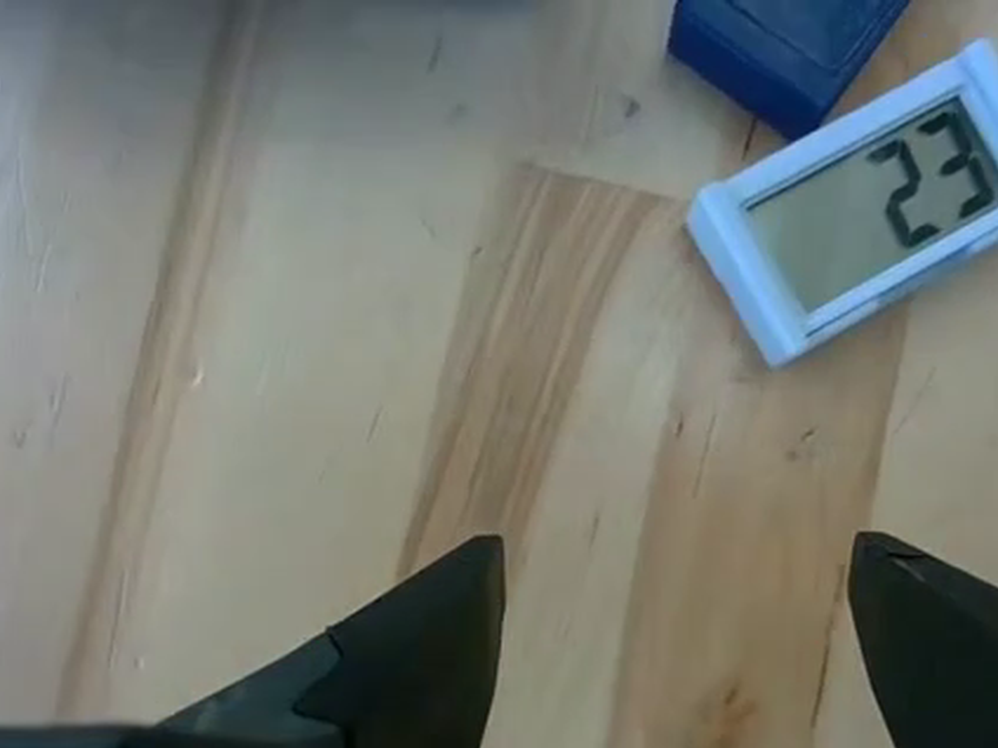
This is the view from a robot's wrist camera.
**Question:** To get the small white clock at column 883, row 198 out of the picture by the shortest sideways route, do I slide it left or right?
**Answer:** right

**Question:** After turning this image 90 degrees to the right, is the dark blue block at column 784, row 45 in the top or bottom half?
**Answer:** bottom

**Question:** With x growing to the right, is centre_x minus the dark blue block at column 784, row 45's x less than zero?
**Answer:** yes

